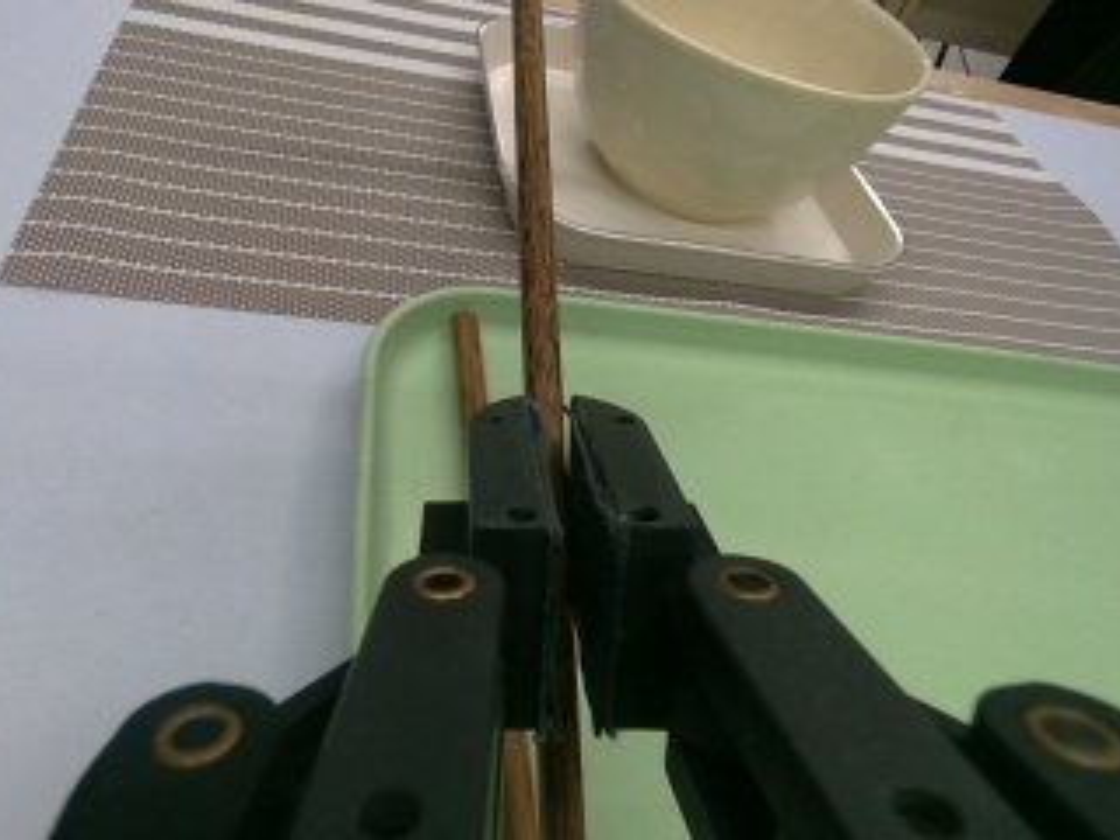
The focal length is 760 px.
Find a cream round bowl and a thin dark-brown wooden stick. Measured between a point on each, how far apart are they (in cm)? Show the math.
Cream round bowl: at (743, 96), depth ≈ 21.7 cm
Thin dark-brown wooden stick: at (561, 799), depth ≈ 8.4 cm
Difference across the image ≈ 15.1 cm
Depth difference = 21.7 - 8.4 = 13.3 cm
Total distance = √(difference across the image² + depth difference²) = √(15.1² + 13.3²) = 20.1 cm
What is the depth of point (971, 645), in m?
0.181
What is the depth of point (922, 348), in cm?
23.7
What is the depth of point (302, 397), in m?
0.190
